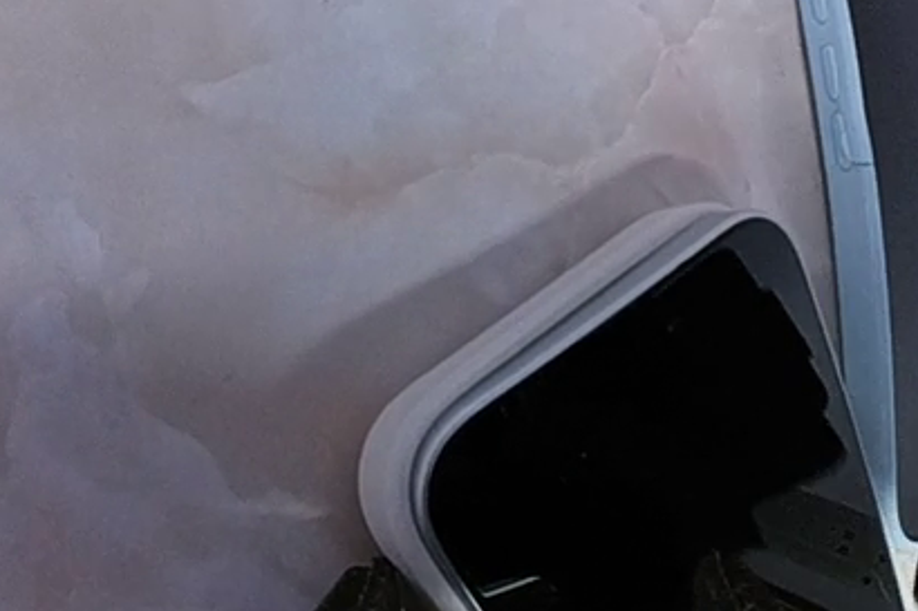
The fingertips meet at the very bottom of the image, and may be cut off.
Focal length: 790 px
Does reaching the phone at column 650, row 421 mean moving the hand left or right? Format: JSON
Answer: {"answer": "right"}
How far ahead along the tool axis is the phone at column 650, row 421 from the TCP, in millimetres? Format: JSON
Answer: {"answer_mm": 26}
